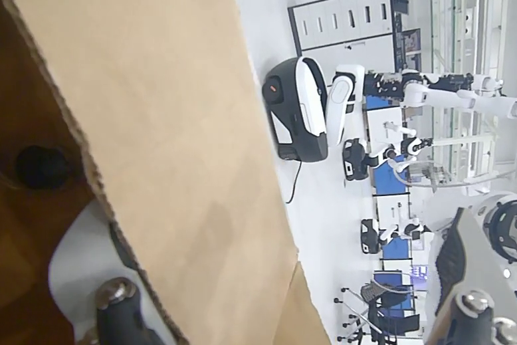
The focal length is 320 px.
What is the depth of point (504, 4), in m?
5.33
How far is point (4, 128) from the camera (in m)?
0.17
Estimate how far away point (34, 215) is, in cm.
19.3
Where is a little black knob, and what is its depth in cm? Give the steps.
Position in the image: (41, 167)
Edge pixels: (41, 189), (47, 148)
Size in the image = sqrt((47 - 41)**2 + (189 - 148)**2) = 41 px
Real size ~ 2.5 cm
Depth = focal length * real size / size in the image = 320 * 2.5 / 41 = 19.5 cm
